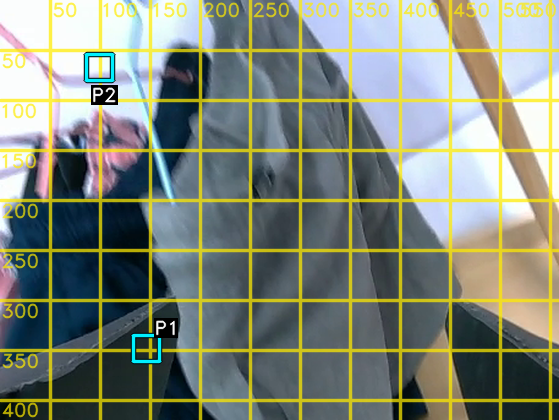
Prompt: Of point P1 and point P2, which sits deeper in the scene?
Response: Point P2.

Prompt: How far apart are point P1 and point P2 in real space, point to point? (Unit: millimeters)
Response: 640 millimeters.

